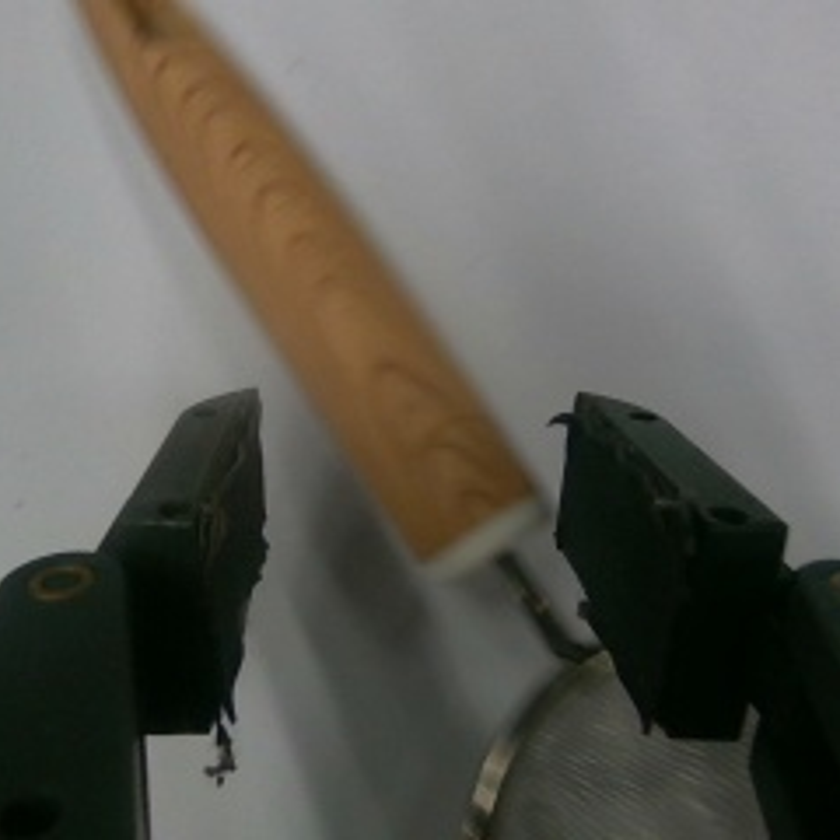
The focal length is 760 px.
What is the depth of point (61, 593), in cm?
6.5
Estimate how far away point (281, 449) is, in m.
0.131
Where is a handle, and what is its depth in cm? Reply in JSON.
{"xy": [386, 390], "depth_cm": 10.4}
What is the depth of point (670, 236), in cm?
13.6
